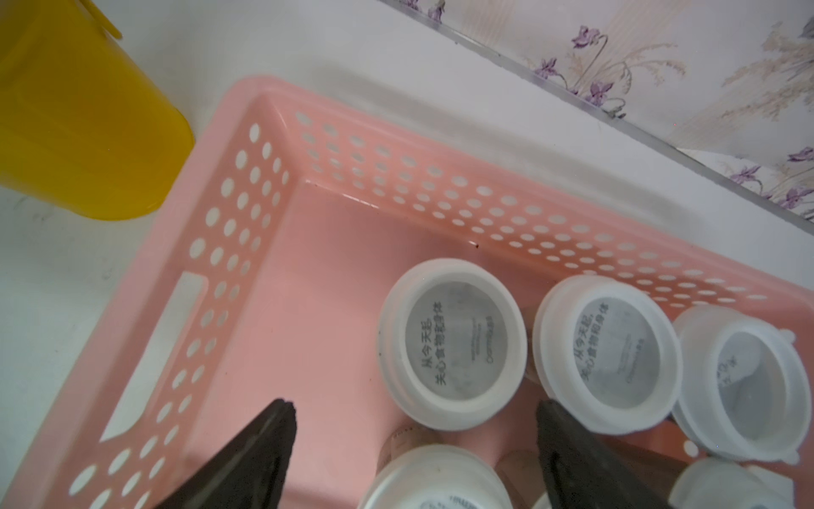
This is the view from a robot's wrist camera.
* **the white-lidded cup @ (450, 322) left/right of gripper:** right
* **gripper tip distance to the lid @ (742, 410) (inches):** 7.1
* **distance from camera to the pink basket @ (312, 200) (inches):** 8.3
* **TCP centering move for the pink basket (inches):** 2.8 to the left and 1.0 up
